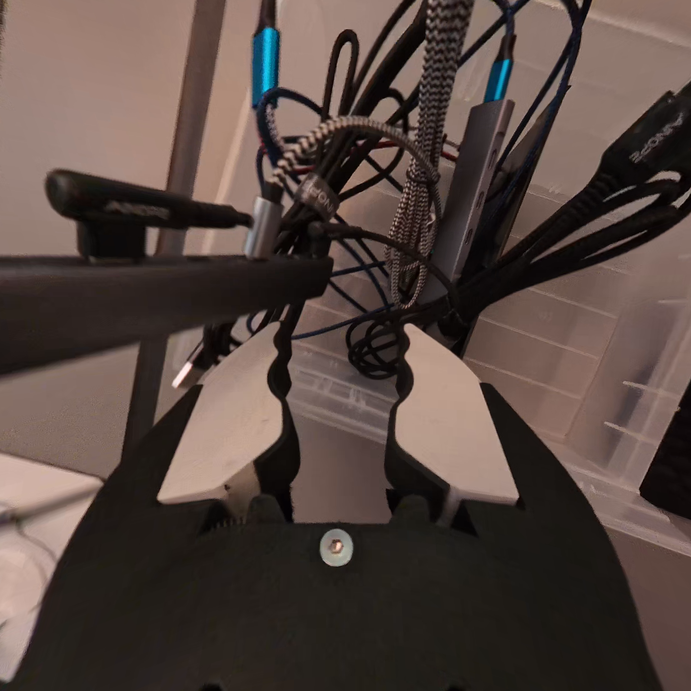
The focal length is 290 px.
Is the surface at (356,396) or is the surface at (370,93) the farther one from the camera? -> the surface at (356,396)
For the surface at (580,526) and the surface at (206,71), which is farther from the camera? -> the surface at (206,71)
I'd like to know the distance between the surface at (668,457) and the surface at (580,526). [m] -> 0.262 m
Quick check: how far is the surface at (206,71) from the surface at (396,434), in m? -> 0.314 m
